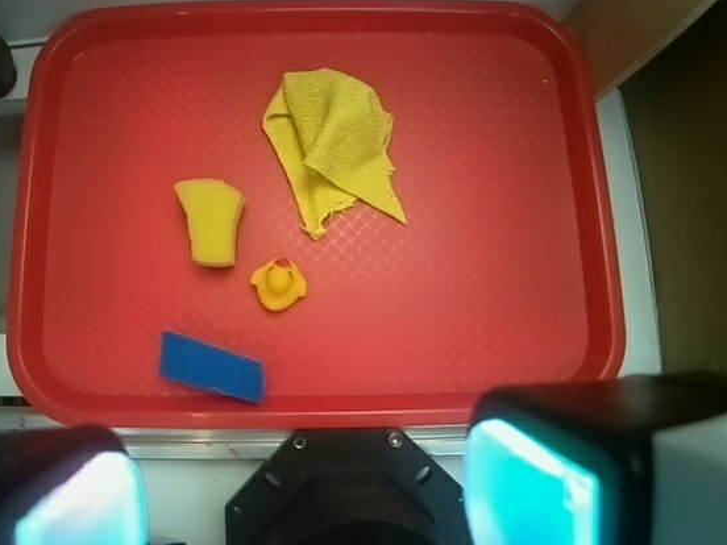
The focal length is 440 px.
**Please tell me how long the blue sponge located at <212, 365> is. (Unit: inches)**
About 3 in

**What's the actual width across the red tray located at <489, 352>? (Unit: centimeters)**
About 41 cm

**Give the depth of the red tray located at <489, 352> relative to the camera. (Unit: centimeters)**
About 29 cm

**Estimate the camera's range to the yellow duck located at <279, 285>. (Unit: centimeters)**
About 28 cm

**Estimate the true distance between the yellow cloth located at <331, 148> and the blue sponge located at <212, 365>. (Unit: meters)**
About 0.15 m

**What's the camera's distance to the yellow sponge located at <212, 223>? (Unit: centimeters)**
About 27 cm

